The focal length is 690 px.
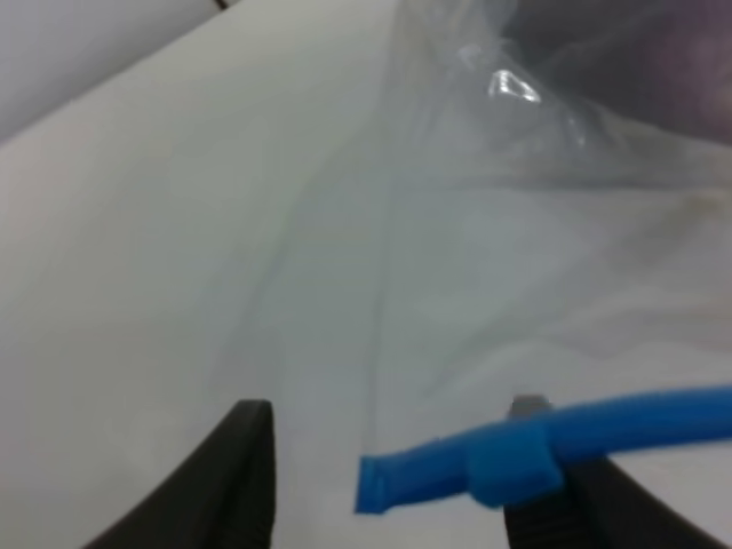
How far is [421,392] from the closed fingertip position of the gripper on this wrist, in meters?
0.05

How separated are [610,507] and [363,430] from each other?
0.09m

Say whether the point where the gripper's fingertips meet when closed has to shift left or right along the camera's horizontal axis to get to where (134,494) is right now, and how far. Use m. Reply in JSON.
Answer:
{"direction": "left", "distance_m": 0.065}

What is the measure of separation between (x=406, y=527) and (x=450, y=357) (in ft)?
0.14

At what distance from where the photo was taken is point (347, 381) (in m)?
0.18

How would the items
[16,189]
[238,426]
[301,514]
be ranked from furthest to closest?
[16,189] > [301,514] > [238,426]

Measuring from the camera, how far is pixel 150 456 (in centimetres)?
18.5

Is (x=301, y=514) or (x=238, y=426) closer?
(x=238, y=426)

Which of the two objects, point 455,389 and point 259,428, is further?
point 455,389

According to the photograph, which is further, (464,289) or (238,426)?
(464,289)

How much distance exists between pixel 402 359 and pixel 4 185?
5.97 inches

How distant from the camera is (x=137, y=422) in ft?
0.62

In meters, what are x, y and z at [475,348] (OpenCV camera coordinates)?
(0.026, 0.017, 0.174)

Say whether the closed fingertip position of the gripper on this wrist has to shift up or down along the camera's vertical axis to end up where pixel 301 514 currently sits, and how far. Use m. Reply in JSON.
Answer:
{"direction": "down", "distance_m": 0.027}

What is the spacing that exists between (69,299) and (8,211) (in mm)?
45

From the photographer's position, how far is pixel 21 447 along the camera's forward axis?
0.20 metres

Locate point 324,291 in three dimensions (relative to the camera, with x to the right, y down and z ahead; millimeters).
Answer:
(-13, 3, 189)

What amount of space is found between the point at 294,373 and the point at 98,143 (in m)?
0.11

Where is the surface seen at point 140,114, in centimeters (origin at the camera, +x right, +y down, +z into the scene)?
(-7.7, -5.4, 23.1)

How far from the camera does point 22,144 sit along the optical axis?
0.24 meters

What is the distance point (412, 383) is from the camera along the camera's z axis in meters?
0.17

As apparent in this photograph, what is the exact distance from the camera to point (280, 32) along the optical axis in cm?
23.1

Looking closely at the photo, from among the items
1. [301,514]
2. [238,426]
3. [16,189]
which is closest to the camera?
[238,426]

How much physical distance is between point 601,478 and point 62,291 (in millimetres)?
173

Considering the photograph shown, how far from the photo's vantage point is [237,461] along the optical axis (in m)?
0.10

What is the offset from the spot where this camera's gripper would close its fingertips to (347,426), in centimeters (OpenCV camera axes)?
(-1.0, 0.7, 5.1)

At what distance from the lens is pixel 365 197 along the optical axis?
19.7 centimetres
